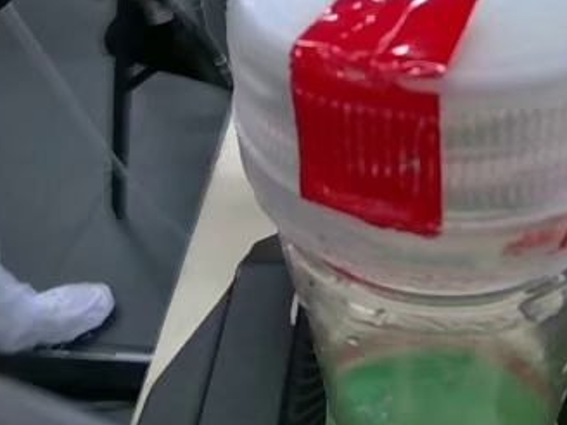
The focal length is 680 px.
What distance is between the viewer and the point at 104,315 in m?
1.245

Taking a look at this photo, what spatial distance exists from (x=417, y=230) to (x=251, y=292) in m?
0.023

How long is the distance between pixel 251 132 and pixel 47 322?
119.7 cm

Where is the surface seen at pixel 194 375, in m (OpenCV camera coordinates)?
(-0.008, 0.015, 0.065)

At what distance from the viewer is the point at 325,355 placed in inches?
2.76

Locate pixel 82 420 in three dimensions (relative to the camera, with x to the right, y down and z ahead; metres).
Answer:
(-0.122, 0.127, 0.436)

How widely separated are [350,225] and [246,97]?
0.014m

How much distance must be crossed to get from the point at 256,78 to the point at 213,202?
28.1 cm

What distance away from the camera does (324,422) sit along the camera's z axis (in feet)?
0.247

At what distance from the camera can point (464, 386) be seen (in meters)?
0.066

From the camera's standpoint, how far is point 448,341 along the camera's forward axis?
0.203ft

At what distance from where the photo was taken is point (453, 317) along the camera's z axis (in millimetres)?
60

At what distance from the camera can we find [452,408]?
2.68 inches

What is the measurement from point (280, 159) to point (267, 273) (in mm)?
19

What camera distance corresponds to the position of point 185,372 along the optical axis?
0.214 feet

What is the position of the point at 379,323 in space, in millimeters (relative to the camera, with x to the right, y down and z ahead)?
(9, 10, 63)

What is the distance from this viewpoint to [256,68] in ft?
0.186
